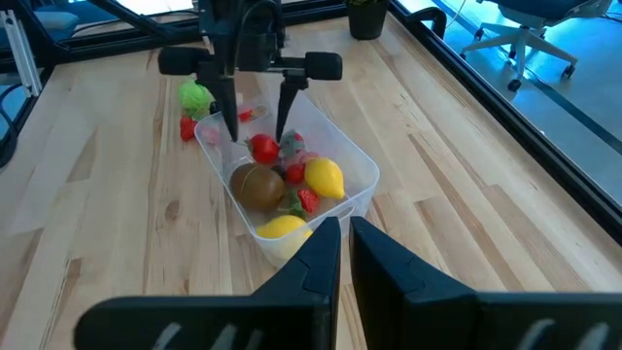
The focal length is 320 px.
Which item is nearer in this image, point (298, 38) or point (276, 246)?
point (276, 246)

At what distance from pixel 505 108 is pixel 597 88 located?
6.537 ft

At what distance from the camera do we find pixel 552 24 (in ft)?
5.84

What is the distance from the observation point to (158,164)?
446 mm

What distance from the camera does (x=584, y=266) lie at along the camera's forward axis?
12.86 inches

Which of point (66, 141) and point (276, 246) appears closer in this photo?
point (276, 246)

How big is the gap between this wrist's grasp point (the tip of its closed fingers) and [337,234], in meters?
0.02

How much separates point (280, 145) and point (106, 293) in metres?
0.25

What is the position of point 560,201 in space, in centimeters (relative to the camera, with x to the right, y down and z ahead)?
(29.3, 3.3, 37.8)

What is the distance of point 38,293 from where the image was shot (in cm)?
33.2

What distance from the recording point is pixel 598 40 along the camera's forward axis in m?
2.21

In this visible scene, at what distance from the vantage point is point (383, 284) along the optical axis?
6.9 centimetres

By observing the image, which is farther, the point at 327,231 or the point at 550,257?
the point at 550,257

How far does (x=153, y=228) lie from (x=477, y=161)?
0.42 m

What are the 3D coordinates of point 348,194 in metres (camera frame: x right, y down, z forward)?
(0.038, 0.024, 0.383)

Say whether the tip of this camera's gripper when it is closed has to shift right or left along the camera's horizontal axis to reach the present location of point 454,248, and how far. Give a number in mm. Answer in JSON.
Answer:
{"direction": "right", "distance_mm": 140}

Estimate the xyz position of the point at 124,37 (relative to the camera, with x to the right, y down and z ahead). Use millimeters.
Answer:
(-413, -294, 672)

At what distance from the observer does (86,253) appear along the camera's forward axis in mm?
361

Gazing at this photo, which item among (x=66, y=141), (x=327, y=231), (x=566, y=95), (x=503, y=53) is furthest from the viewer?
(x=503, y=53)

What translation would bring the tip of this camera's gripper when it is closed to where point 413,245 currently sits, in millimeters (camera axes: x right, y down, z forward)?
(96, 60, 242)

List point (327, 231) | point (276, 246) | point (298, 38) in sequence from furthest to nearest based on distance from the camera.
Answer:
point (298, 38) → point (276, 246) → point (327, 231)

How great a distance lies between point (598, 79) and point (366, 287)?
2.58 metres

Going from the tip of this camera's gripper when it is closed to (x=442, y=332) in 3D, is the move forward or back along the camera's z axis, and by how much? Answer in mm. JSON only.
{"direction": "back", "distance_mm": 65}

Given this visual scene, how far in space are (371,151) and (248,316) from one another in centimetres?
42.1

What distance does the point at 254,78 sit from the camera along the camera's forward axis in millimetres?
572

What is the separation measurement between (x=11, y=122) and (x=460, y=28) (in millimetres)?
2675

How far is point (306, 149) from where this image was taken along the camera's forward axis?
42.9 centimetres
